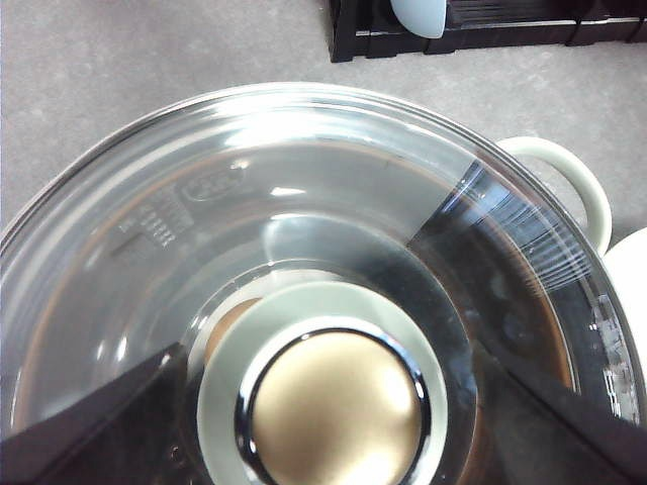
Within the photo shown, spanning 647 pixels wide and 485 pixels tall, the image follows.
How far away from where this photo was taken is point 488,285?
21.7 centimetres

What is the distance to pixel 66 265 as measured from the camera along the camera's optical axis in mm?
171

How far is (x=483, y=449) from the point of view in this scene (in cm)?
23.1

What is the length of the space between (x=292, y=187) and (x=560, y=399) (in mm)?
143

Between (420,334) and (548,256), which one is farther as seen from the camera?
(548,256)

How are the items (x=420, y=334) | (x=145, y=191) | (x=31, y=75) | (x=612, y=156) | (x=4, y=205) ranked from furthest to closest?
(x=612, y=156)
(x=31, y=75)
(x=4, y=205)
(x=145, y=191)
(x=420, y=334)

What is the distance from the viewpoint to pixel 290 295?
0.402 feet

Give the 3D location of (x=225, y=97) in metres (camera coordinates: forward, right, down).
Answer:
(0.178, -0.043, -0.056)

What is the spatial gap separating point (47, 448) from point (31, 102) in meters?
0.324

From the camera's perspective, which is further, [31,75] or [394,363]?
[31,75]

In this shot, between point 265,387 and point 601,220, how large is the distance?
0.172m

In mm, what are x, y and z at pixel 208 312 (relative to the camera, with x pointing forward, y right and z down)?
(235, -65, 36)

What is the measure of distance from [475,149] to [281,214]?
9.2 centimetres

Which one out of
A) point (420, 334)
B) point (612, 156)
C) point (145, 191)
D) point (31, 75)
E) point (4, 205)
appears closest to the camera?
point (420, 334)

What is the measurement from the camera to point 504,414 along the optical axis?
0.352 ft

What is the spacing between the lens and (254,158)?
18.6 centimetres

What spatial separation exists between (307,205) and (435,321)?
0.325 feet

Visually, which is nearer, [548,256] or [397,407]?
[397,407]

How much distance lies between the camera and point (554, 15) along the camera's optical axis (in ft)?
1.198

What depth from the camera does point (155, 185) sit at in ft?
0.583

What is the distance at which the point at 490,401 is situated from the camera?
11.4 cm

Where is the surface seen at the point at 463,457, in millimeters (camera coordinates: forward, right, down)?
(239, 66, 112)
